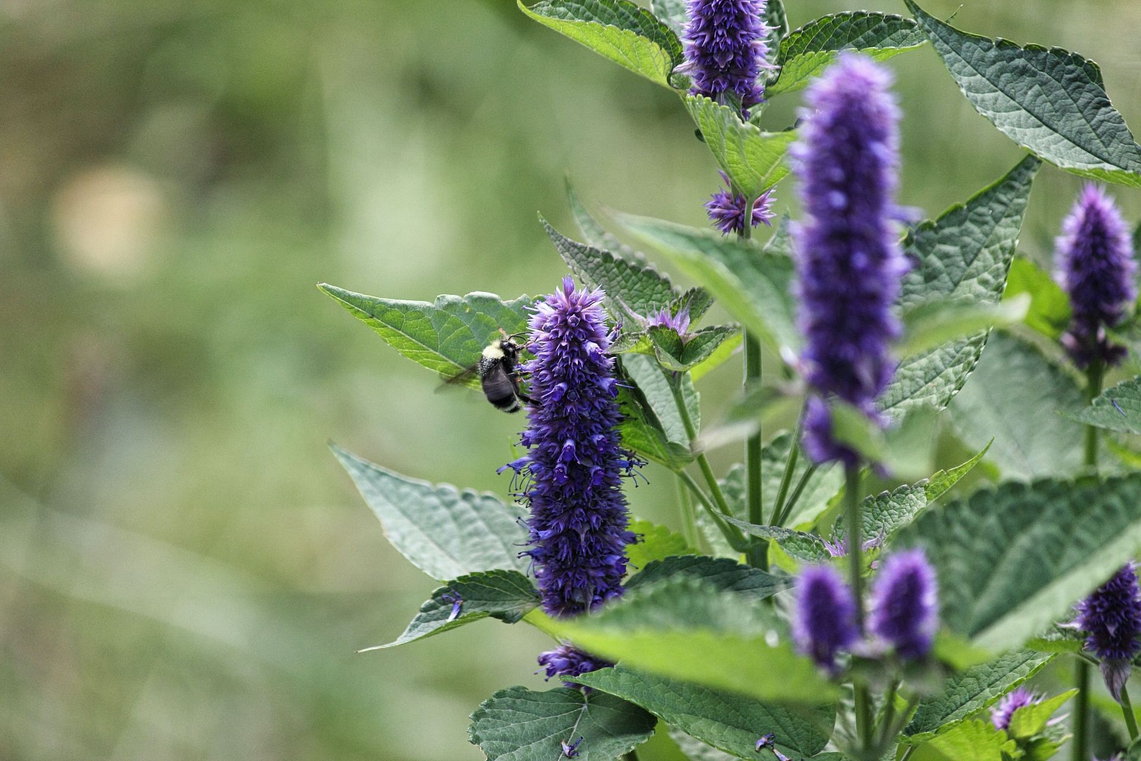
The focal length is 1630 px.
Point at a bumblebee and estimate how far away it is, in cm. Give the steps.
Position in the image: (499, 374)
Edges: (492, 341), (507, 411)
Apparent size = √((507 - 492)² + (411 - 341)²) = 72 px
Physical size ≈ 1.5 cm
Depth = focal length · physical size / apparent size = 1630 · 1.5 / 72 = 34.0 cm
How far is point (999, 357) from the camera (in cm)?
36.3
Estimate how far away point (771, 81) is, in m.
0.280
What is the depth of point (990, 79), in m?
0.270
